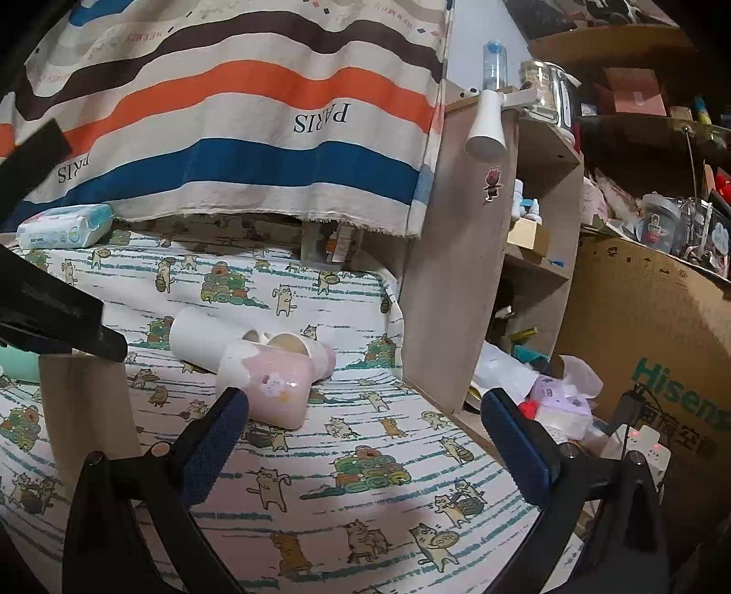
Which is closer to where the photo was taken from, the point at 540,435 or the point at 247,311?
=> The point at 540,435.
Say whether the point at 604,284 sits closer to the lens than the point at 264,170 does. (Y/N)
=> N.
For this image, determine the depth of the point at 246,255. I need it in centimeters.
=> Around 44.2 cm.
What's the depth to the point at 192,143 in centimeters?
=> Around 30.2 cm.
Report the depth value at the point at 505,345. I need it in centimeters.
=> Around 48.1 cm.
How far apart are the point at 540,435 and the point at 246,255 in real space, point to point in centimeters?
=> Around 47.1 cm.
